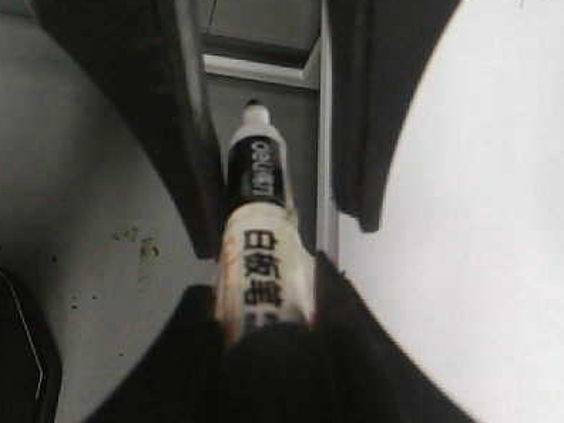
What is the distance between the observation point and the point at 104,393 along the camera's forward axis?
1.049 meters

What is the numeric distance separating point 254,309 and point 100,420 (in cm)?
3.1

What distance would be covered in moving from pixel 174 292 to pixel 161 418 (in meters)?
1.067

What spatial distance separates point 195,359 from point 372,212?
85mm

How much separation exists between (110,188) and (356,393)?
1127 millimetres

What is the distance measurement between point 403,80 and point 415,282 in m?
0.279

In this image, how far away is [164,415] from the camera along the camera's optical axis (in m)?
0.077

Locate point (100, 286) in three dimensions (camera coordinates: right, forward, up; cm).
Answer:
(-28.4, 110.4, -11.7)

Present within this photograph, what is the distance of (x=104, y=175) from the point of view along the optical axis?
1.175 meters

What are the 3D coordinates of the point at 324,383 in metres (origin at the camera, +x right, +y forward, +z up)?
(0.005, 0.084, -0.020)

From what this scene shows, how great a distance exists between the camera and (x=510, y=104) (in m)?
0.395

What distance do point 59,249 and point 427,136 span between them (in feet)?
2.685

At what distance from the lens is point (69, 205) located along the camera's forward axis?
1143mm

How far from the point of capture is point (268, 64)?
1.217 metres

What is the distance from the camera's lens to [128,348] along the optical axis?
1080mm

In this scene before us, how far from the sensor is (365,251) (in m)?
0.443

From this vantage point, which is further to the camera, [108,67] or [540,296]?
[540,296]

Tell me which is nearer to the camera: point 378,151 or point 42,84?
point 378,151

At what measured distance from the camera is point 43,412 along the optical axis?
94.3cm

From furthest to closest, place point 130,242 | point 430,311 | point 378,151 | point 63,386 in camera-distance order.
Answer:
point 130,242 → point 63,386 → point 430,311 → point 378,151

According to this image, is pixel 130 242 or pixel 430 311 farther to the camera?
pixel 130 242

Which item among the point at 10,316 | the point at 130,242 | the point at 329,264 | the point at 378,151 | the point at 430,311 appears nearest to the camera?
the point at 329,264

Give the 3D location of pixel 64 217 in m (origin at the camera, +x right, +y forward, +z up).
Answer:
(-0.352, 1.134, -0.009)
